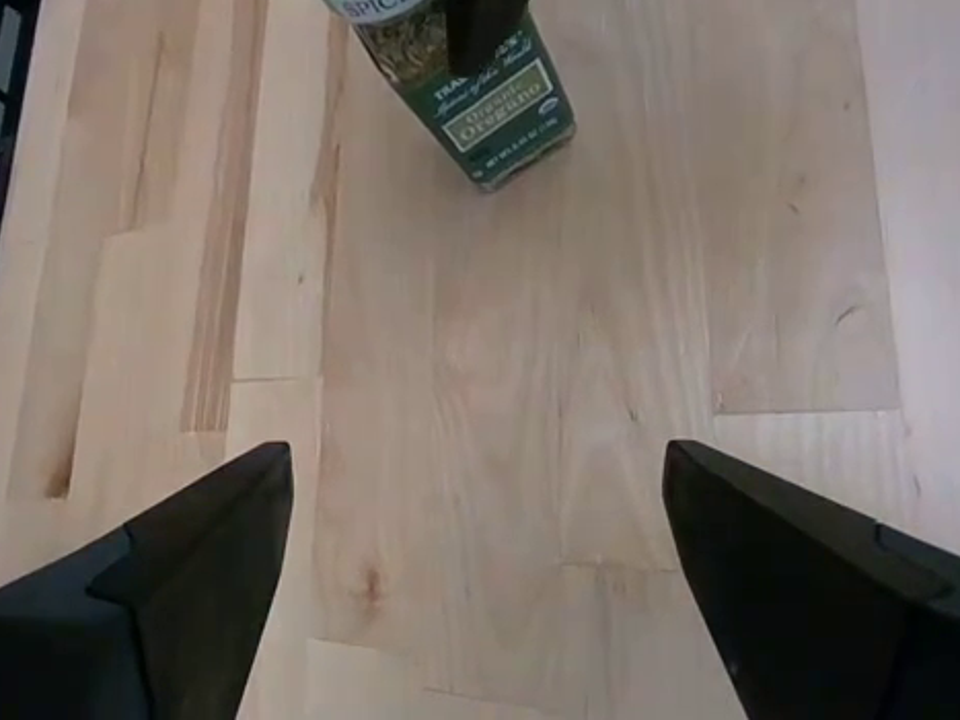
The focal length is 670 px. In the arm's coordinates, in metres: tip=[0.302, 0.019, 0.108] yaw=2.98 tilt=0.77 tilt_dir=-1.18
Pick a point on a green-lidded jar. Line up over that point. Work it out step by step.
Green-lidded jar: at (498, 114)
Spot straight below the gripper: (614, 501)
Offset right in the image: about -0.018 m
Offset up in the image: about 0.114 m
Image right, in the arm's axes = (cos(yaw), sin(yaw)) = (cos(2.98), sin(2.98)) = (-0.987, 0.161)
Image up, in the arm's axes = (-sin(yaw), cos(yaw)) = (-0.161, -0.987)
Move = offset right * image right + offset up * image up = -0.018 * (-0.987, 0.161) + 0.114 * (-0.161, -0.987) = (-0.001, -0.115) m
Goal = tip + move = (0.302, 0.019) + (-0.001, -0.115) = (0.301, -0.096) m
Distance to move = sqrt((-0.001)^2 + (-0.115)^2) = 0.115 m
Lined up already (within 0.02 m)? 0.115 >= 0.02, so no
